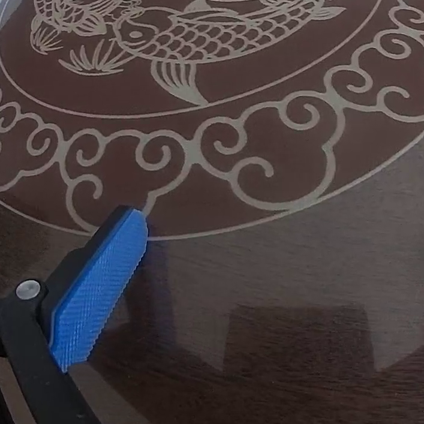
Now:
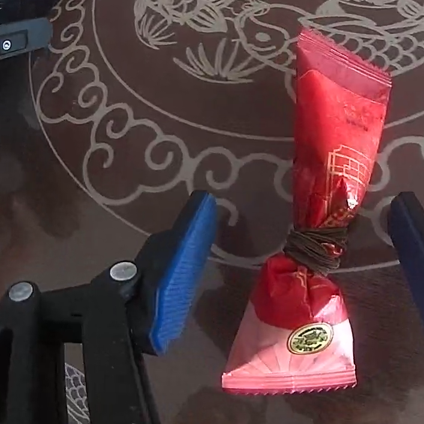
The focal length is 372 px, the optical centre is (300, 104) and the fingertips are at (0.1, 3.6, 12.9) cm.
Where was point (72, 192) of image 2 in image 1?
out of view
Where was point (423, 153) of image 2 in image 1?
[280, 115]
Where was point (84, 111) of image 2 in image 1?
out of view
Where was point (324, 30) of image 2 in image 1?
[189, 23]
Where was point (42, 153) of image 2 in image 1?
out of view
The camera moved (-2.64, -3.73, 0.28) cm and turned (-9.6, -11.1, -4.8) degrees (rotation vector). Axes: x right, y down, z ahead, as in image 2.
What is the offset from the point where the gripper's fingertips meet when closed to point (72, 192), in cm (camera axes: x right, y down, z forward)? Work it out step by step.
Same point in image 1: out of view, so can't triangulate
Depth by eye ≈ 14.6 cm
Right of the camera ≈ -10.6 cm
Down from the camera ≈ 4.1 cm
Offset = (right, down, depth) − fingertips = (-10.6, 4.1, 14.6) − (0.1, 3.6, 12.9) = (-10.7, 0.5, 1.7) cm
Between the fingers? no
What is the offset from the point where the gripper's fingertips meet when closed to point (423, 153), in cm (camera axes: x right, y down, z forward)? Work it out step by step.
Same point in image 1: (280, 115)
Lens distortion: small
Without the rotation = (280, 115) rotated by (9.6, 11.1, 4.8) degrees = (354, 53)
Disparity in y = 53 − 153 = -100 px
Pixels from centre = 53 − 104 = -51 px
Depth = (focal length × move down − pixels from centre × move ahead) / disparity = (372 × (-3.73) − (-51) × 0.28) / (-100) = (-1387.56 − (-14.28)) / (-100) = -1373.28 / (-100) = 13.7 cm
Right of the camera ≈ 4.8 cm
Down from the camera ≈ 1.9 cm
Offset = (right, down, depth) − fingertips = (4.8, 1.9, 13.7) − (0.1, 3.6, 12.9) = (4.7, -1.7, 0.8) cm
Between the fingers? maybe
